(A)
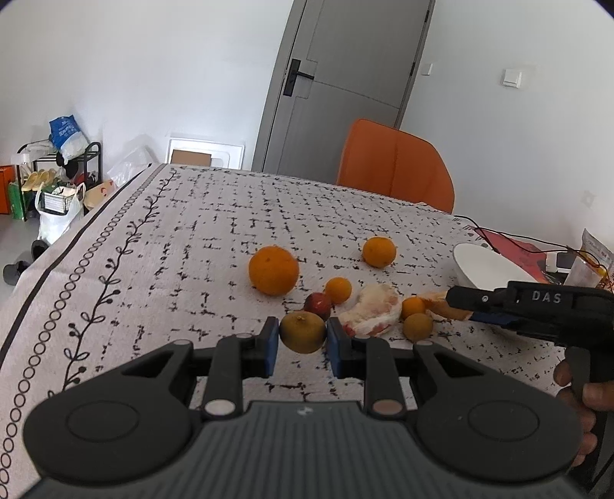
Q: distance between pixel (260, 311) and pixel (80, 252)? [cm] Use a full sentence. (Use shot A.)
The segment joining pixel (260, 311) and pixel (80, 252) has a length of 18.1cm.
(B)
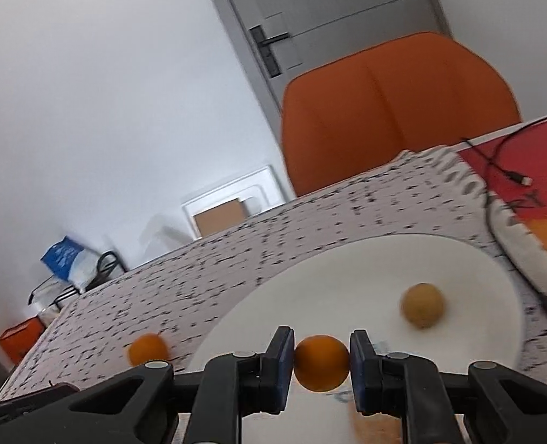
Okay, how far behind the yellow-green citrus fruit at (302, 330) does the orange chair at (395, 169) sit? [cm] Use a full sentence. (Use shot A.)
Seen from the camera, the orange chair at (395, 169) lies further off than the yellow-green citrus fruit at (302, 330) by about 74.7cm.
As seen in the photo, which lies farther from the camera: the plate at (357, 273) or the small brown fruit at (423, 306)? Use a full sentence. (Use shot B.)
In terms of distance to the camera, between the plate at (357, 273) and the small brown fruit at (423, 306) the larger belongs to the plate.
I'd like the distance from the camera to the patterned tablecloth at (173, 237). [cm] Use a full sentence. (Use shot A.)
In camera coordinates, the patterned tablecloth at (173, 237) has a depth of 26.8cm.
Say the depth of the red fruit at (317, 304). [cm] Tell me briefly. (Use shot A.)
The red fruit at (317, 304) is at a depth of 21.4cm.
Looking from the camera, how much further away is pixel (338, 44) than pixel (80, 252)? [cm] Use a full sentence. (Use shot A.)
Behind pixel (80, 252), at a greater camera distance, sits pixel (338, 44), by 112.9cm.
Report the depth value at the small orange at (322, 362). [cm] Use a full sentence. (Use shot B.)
From where the picture was taken, the small orange at (322, 362) is about 11.9cm away.
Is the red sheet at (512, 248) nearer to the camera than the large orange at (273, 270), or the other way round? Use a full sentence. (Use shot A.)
Looking at the large orange at (273, 270) and the red sheet at (512, 248), what sits nearer the lens is the large orange.
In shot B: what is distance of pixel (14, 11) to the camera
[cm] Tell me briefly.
The range from the camera to pixel (14, 11) is 153.9cm.
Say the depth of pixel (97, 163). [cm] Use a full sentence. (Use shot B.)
From where the picture was taken, pixel (97, 163) is about 183.8cm away.
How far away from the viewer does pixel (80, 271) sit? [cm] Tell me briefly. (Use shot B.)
The estimated depth of pixel (80, 271) from the camera is 183.5cm.
